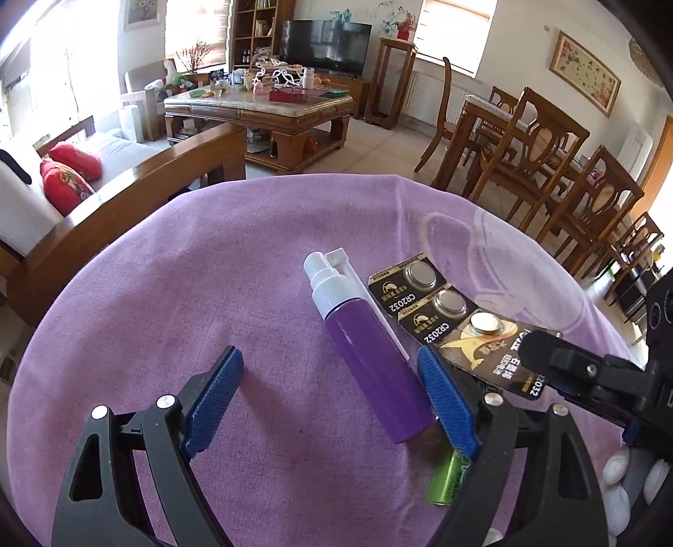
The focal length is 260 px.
Input: Determine the distance from the purple tablecloth at <210, 273> to the cluttered coffee table at <260, 109>. Answer in a sentence.
Output: As the crow flies, the purple tablecloth at <210, 273> to the cluttered coffee table at <260, 109> is 154.7 cm.
Input: Now find how far the purple spray bottle at <370, 357> is from the surface at <288, 315>. Answer in a sentence.
Output: The Euclidean distance from the surface at <288, 315> to the purple spray bottle at <370, 357> measures 5.7 cm.
Input: Which is the more distant of the cluttered coffee table at <260, 109> and the purple tablecloth at <210, 273>? Answer in a sentence.
Output: Of the cluttered coffee table at <260, 109> and the purple tablecloth at <210, 273>, the one farther from the camera is the cluttered coffee table.
